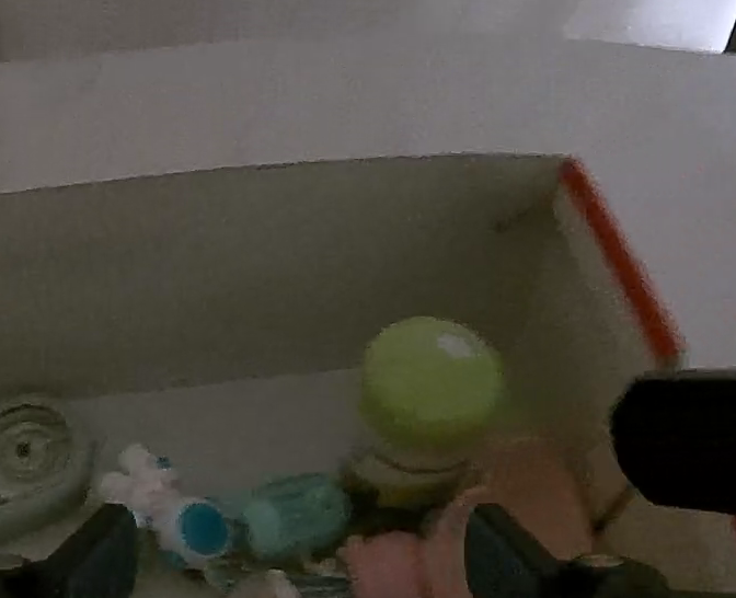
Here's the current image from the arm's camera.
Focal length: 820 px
So how far away from us is the pale tabletop near (115, 111) in this picture?
A. 0.439 meters
B. 0.775 meters
A. 0.439 meters
So how far away from us is the round lime-green lid near (429, 379) in this picture?
A. 0.139 meters
B. 0.239 meters
B. 0.239 meters
So how far away from us is the pink spool-shaped toy near (400, 582) in this picture?
A. 0.247 meters
B. 0.161 meters
A. 0.247 meters
So how far away from us is the teal ribbed container near (301, 510) in this picture?
A. 0.480 meters
B. 0.270 meters
B. 0.270 meters
So how far away from us is the grey-green correction tape dispenser near (0, 478) in this picture?
A. 0.153 meters
B. 0.270 meters
B. 0.270 meters
